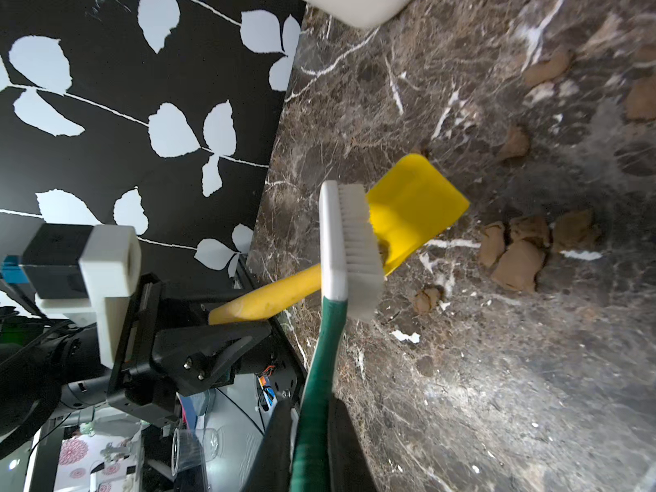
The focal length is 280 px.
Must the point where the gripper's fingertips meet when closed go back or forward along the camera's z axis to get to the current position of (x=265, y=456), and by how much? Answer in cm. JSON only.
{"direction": "back", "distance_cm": 2.7}

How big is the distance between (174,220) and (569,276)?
0.655 meters

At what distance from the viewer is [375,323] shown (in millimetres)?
287

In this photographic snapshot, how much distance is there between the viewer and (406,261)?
266 millimetres

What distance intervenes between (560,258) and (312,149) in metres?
0.354

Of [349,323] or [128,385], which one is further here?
[349,323]

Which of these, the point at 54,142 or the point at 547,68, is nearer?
the point at 547,68

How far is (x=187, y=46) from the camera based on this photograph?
519mm

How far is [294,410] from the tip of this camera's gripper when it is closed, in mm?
320

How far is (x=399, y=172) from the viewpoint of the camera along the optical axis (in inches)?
7.11

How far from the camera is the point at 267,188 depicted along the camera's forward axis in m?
0.594

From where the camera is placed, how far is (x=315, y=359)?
10.5 cm

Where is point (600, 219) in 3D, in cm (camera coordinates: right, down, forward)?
(14.8, -1.4, 16.3)

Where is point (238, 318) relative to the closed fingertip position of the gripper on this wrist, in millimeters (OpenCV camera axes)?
(-63, 0, 113)

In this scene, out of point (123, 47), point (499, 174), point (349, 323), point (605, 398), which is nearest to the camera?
point (605, 398)

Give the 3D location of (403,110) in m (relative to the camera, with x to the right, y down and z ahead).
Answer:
(0.077, -0.131, 0.297)

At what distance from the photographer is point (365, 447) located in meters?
0.275

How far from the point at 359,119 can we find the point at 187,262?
51.2cm

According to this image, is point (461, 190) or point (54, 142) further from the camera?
point (54, 142)

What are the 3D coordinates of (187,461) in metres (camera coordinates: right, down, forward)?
(-0.349, 0.497, 0.642)

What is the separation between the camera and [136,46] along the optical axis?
481 millimetres

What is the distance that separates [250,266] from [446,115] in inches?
19.42

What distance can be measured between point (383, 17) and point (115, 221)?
58.5 cm

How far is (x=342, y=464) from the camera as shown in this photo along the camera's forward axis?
0.212 ft

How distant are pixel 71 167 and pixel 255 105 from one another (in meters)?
0.375

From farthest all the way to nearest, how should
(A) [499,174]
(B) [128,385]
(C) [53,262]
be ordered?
(A) [499,174] → (B) [128,385] → (C) [53,262]

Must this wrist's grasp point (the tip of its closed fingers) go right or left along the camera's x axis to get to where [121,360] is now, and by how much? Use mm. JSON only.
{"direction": "left", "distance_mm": 132}
